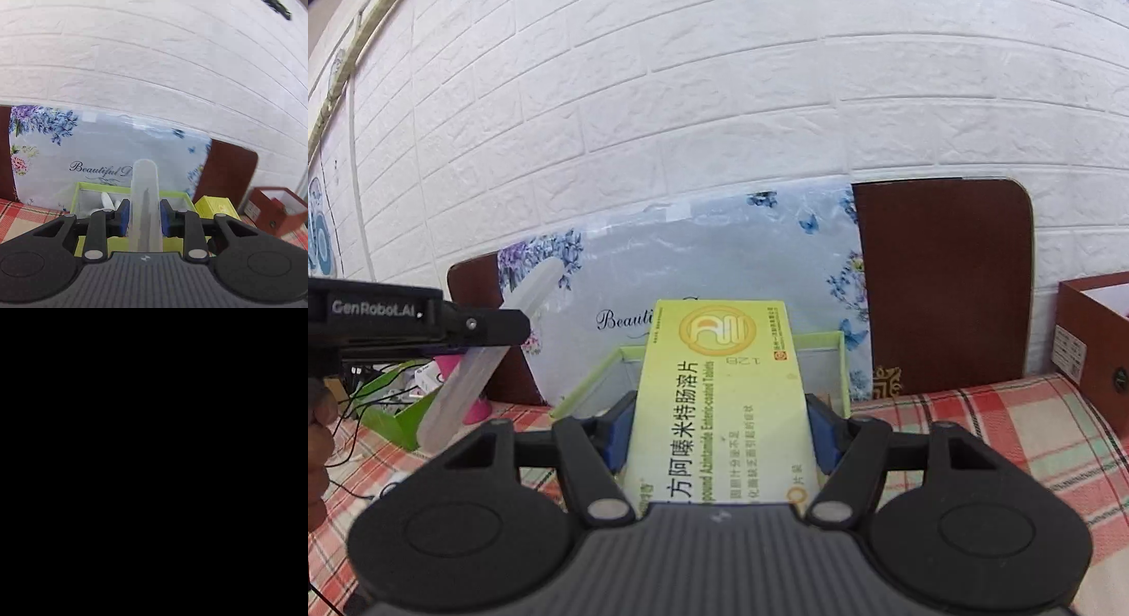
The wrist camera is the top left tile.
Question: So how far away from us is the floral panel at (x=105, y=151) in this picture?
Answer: I'd estimate 36.4 cm.

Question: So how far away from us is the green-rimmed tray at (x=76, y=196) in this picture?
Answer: I'd estimate 32.9 cm.

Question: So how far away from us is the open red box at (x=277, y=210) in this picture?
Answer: I'd estimate 42.8 cm.

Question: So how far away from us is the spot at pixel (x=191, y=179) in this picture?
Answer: I'd estimate 44.6 cm.

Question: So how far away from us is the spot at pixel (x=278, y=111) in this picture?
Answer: I'd estimate 46.8 cm.

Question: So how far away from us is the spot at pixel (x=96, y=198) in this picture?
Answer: I'd estimate 39.3 cm.

